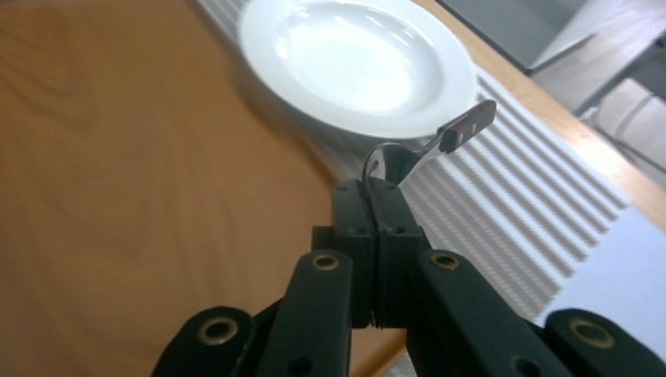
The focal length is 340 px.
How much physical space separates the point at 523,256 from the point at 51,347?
0.289 m

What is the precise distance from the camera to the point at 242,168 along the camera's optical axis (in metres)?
0.231

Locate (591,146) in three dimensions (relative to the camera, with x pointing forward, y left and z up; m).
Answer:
(0.349, -0.267, 0.042)

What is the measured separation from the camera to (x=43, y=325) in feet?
0.529

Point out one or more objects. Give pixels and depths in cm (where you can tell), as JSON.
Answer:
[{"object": "plate", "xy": [354, 58], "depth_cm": 31.2}, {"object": "dark brown handle", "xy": [462, 128]}]

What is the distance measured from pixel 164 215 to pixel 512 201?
0.259 m

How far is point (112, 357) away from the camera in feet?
0.528

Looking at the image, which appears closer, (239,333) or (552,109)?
(239,333)

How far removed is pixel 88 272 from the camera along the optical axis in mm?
177

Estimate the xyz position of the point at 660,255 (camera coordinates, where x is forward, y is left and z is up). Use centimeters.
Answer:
(28.6, -27.6, -5.7)

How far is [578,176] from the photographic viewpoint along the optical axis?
31.5 cm

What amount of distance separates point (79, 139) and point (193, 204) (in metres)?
0.087

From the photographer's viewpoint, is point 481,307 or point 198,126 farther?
point 198,126

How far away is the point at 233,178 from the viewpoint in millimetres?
226

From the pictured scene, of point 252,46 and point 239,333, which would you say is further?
point 252,46

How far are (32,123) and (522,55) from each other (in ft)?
5.421

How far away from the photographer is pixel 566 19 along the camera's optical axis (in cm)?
133.5

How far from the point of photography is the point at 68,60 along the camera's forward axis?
248 mm
